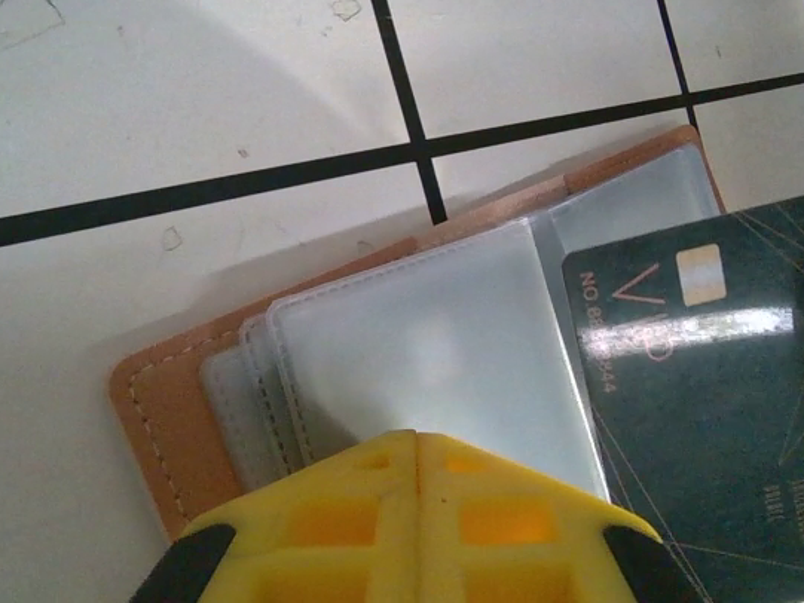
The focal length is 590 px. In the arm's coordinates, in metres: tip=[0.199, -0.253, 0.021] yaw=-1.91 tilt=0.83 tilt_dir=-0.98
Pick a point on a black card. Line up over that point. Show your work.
Black card: at (717, 331)
Where the gripper would land: (367, 451)
Error right in the image ~ 0.060 m
Error up in the image ~ 0.021 m
Image right, in the arm's axes = (cos(yaw), sin(yaw)) = (cos(-1.91), sin(-1.91)) = (-0.333, -0.943)
Image up, in the arm's axes = (-sin(yaw), cos(yaw)) = (0.943, -0.333)
Move = error right * image right + error up * image up = 0.060 * (-0.333, -0.943) + 0.021 * (0.943, -0.333) = (0.000, -0.064) m
Target = tip + move = (0.199, -0.253) + (0.000, -0.064) = (0.199, -0.317) m
Length of the move = sqrt(0.000**2 + (-0.064)**2) = 0.064 m
Lined up before moving (within 0.02 m)? 0.064 >= 0.02, so no
